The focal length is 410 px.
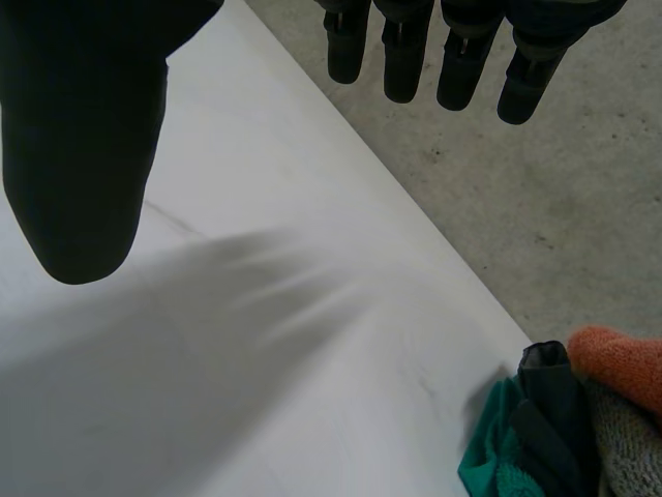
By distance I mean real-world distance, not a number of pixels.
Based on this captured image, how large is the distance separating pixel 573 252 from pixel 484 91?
0.27m

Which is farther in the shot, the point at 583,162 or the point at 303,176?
the point at 583,162

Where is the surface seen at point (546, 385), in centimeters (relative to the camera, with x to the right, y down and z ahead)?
(13.4, 8.6, 24.7)

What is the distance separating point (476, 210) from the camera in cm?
63.4

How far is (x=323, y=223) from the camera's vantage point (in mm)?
355

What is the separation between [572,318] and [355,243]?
0.42 m

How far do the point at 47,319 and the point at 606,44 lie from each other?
673mm

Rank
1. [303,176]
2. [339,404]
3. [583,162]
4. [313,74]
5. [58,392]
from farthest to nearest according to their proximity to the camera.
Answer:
[313,74] > [583,162] > [303,176] > [339,404] > [58,392]

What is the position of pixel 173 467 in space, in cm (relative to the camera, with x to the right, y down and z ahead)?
(-5.4, 7.8, 14.2)

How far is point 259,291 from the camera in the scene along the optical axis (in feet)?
0.77

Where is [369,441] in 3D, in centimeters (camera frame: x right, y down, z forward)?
(2.3, 10.7, 22.0)

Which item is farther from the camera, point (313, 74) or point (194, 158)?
point (313, 74)

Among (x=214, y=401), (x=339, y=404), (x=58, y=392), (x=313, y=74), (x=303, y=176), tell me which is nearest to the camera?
(x=58, y=392)

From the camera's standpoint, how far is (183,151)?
0.902ft

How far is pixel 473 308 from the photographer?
51.5cm

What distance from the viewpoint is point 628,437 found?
0.21 meters

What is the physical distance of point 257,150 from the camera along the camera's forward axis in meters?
0.35

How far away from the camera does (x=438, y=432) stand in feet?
0.89

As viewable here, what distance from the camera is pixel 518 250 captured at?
2.017ft

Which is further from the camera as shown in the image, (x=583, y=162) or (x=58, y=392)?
(x=583, y=162)

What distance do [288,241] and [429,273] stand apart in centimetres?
23.7

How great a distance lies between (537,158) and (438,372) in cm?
40.6
